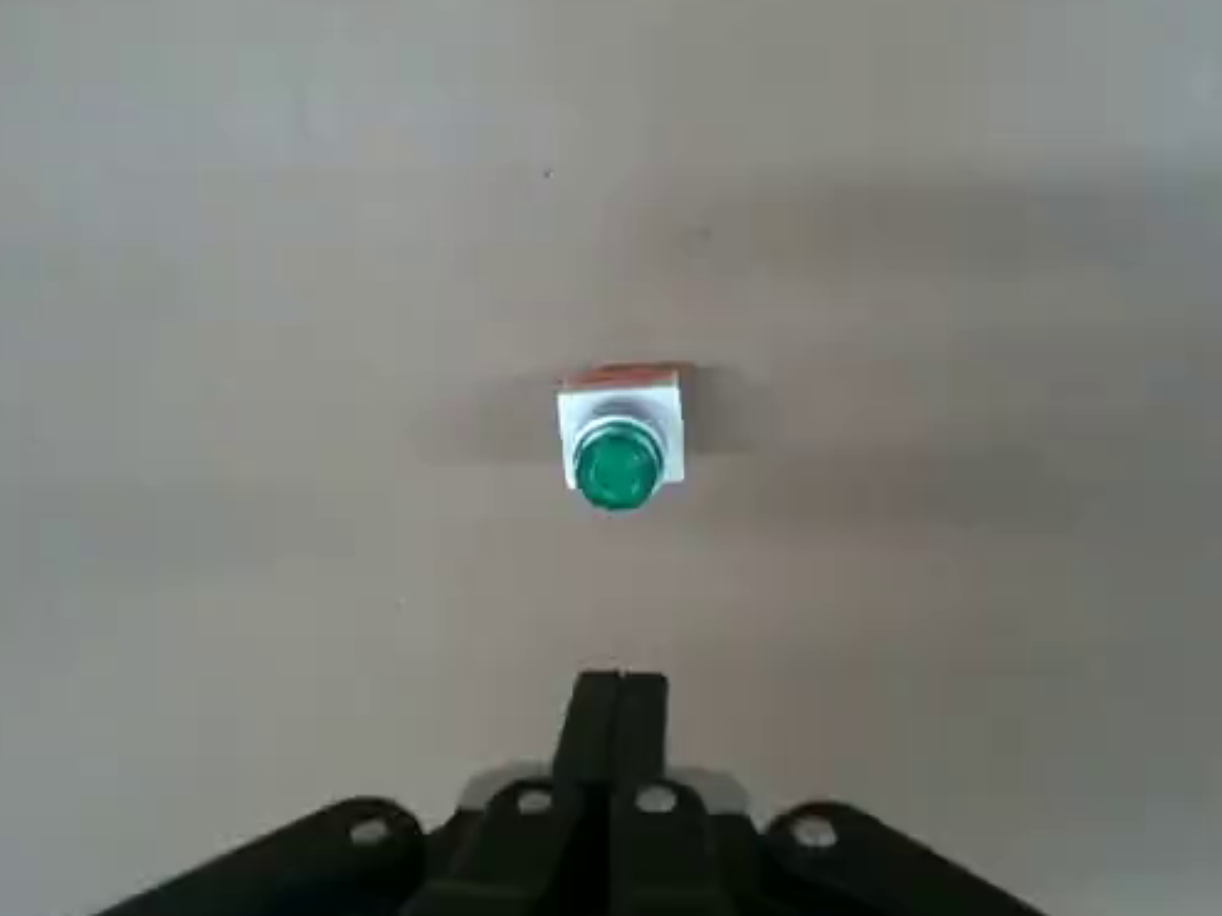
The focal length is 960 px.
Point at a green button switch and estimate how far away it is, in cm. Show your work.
Position in the image: (618, 462)
Endpoints: (619, 420), (619, 509)
Size in the image = 509 − 420 = 89 px
Physical size ≈ 2.5 cm
Depth = focal length × physical size / size in the image = 960 × 2.5 / 89 = 27.0 cm
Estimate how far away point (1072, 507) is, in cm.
34.0
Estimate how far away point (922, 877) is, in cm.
9.5
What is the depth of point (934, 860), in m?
0.10
